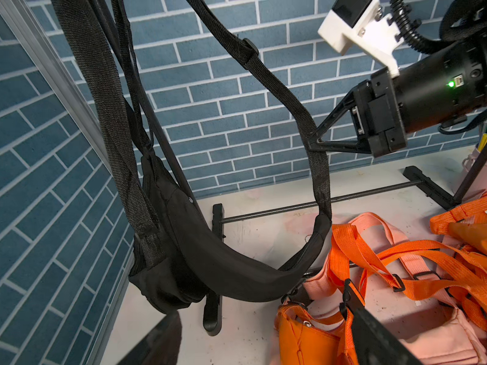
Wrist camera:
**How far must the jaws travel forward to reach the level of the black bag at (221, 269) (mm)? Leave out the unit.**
108

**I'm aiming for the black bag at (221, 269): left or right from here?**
left

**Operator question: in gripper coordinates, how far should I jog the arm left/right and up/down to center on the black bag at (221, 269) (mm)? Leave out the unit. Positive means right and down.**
[-51, 85]

